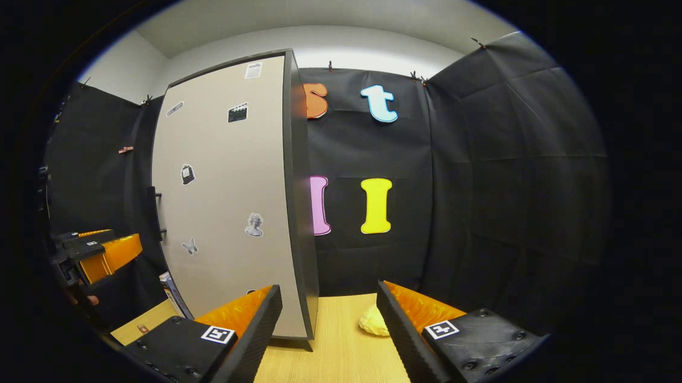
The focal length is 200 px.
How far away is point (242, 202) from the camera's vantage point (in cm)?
28.0

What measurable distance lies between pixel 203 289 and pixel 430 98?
121.4 cm

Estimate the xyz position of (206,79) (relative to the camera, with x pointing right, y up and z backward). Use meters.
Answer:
(-0.279, 0.283, -0.274)

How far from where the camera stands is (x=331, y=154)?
78.5 centimetres

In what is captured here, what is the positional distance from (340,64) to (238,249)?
1051mm

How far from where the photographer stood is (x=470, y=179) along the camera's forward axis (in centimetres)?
64.4

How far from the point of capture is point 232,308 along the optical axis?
8.6 centimetres

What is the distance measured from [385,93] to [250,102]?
75.1 centimetres

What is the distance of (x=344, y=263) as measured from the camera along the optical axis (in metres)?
0.791

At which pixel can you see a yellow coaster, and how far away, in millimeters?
[373,321], 405 millimeters

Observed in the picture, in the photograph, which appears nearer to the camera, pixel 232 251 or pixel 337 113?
pixel 232 251

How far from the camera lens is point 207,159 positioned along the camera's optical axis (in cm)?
27.6

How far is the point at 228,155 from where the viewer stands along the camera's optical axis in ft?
0.913

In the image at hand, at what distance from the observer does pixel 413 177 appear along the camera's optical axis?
32.65 inches

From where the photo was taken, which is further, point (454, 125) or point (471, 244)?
point (454, 125)

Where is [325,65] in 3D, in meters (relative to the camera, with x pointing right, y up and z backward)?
(-0.064, 0.754, -0.815)

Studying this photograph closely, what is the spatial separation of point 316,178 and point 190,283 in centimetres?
61.4

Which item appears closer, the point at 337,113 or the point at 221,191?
the point at 221,191

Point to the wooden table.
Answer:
(336, 363)
